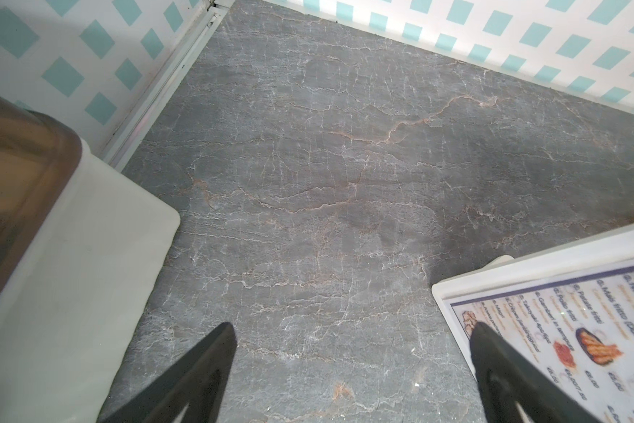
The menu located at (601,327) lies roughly 15.7 cm from the fingertips.
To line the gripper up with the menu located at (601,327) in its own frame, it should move 14.8 cm to the right and 4.0 cm down.
